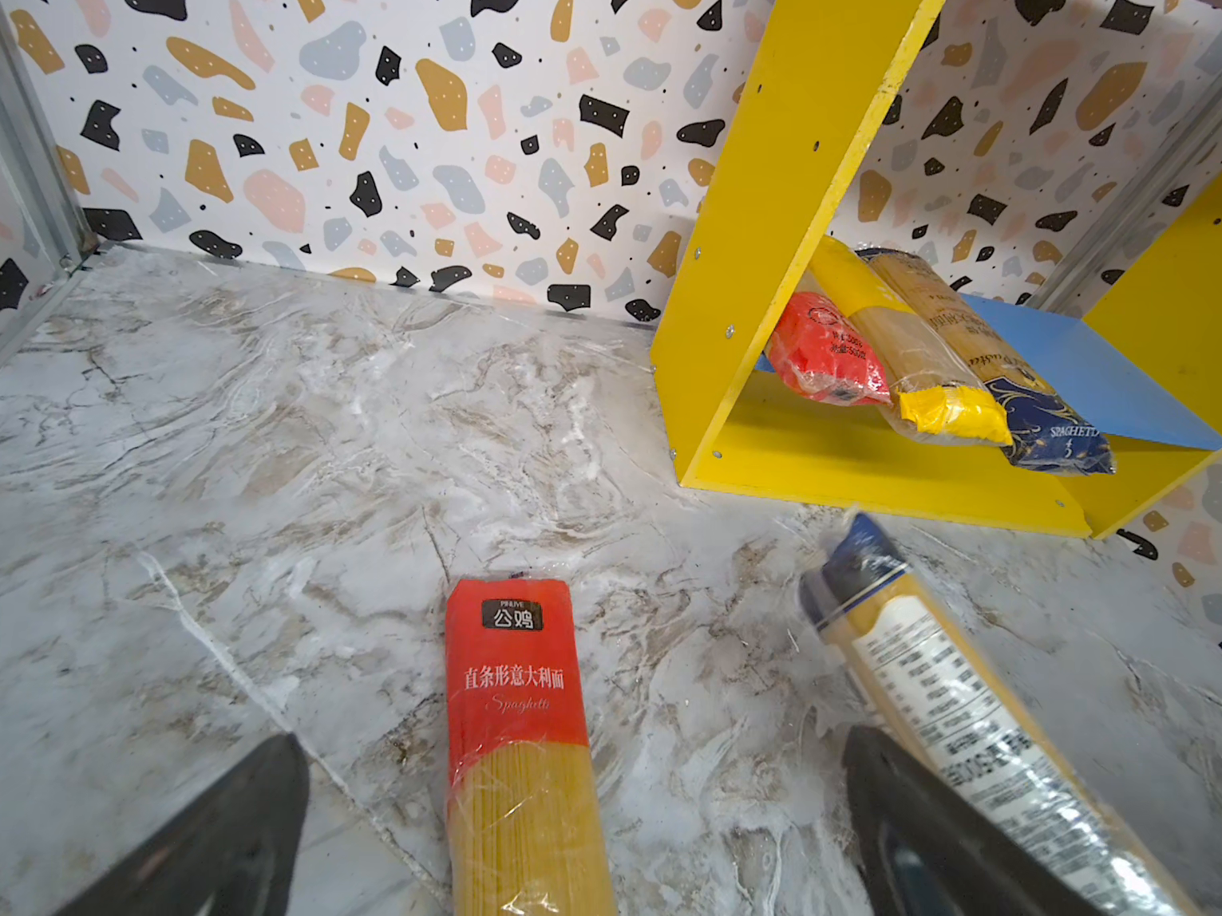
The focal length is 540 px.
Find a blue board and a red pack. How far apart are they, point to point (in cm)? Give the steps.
Blue board: pixel (1102, 385), depth ≈ 52.6 cm
Red pack: pixel (825, 362), depth ≈ 35.9 cm
Gap across the image ≈ 34.9 cm
Depth gap = 52.6 - 35.9 = 16.7 cm
Distance = √(gap across the image² + depth gap²) = √(34.9² + 16.7²) = 38.7 cm
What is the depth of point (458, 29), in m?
0.49
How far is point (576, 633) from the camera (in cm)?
38.2
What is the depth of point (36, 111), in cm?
48.5
